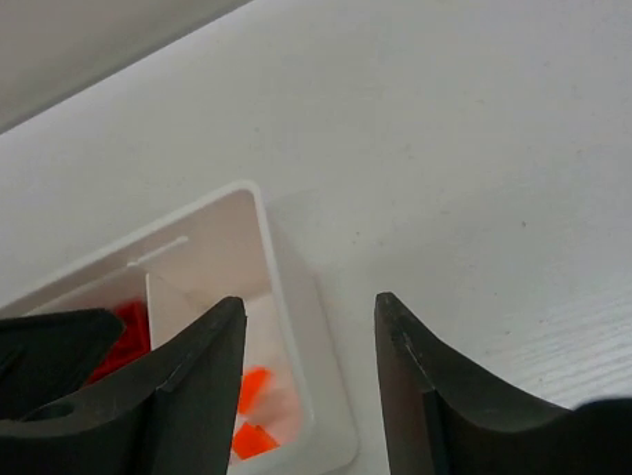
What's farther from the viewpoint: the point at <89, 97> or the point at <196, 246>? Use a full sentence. Checking the point at <89, 97> against the point at <196, 246>, the farther from the camera turns out to be the point at <89, 97>.
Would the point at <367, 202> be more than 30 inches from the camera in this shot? no
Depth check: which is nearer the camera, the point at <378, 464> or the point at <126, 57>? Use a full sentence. In the comparison between the point at <378, 464> and the point at <126, 57>, the closer to the camera is the point at <378, 464>.
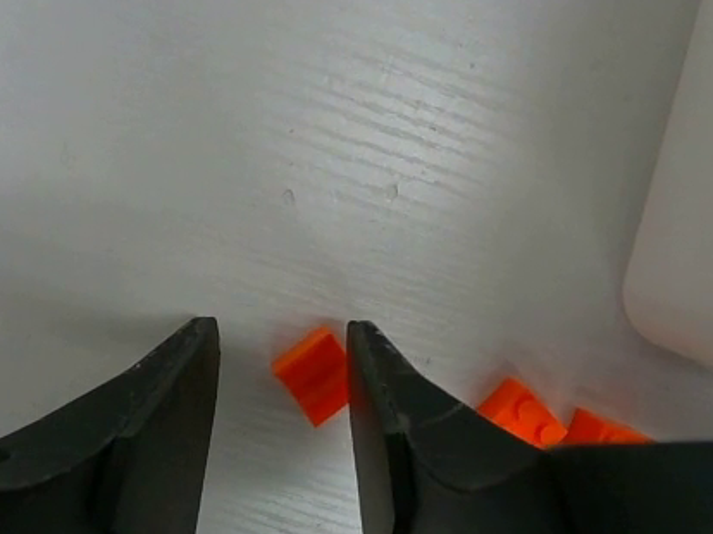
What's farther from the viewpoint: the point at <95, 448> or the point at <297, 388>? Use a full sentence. Checking the point at <95, 448> against the point at <297, 388>, the farther from the camera turns out to be the point at <297, 388>.
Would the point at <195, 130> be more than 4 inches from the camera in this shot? yes
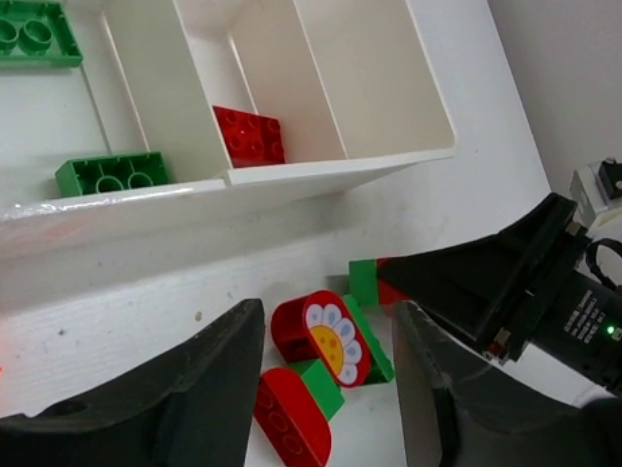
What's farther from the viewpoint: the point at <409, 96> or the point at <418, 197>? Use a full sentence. Checking the point at <409, 96> against the point at <418, 197>, the farther from the camera turns out to be the point at <418, 197>.
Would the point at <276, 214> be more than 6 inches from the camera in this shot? yes
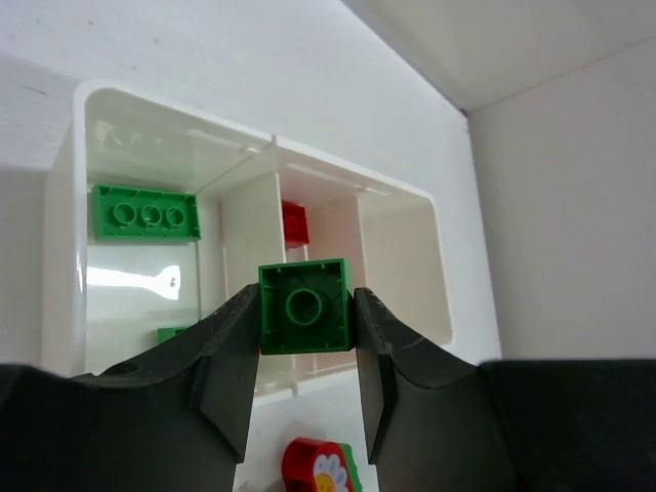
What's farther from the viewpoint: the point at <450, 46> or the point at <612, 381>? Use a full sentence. Checking the point at <450, 46> against the point at <612, 381>, the farther from the camera turns out to be the point at <450, 46>.
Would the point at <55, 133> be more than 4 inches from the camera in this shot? yes
